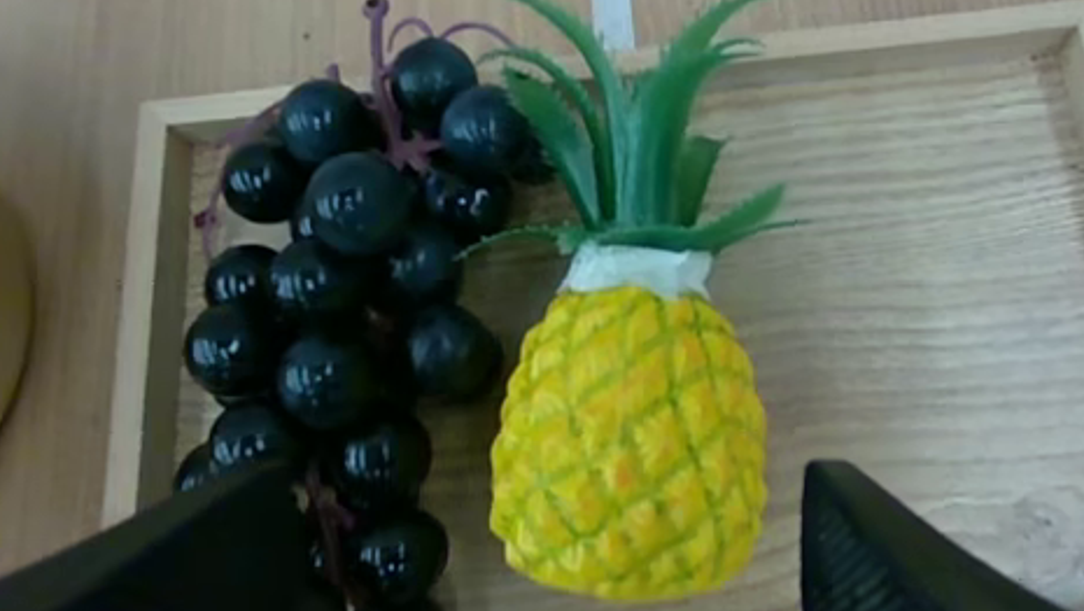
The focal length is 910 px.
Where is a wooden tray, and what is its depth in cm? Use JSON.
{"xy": [975, 327], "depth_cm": 22.9}
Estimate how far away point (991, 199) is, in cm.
23.9
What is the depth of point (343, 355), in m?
0.19
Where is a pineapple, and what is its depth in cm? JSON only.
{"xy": [628, 455], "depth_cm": 16.7}
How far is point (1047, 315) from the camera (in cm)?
22.9
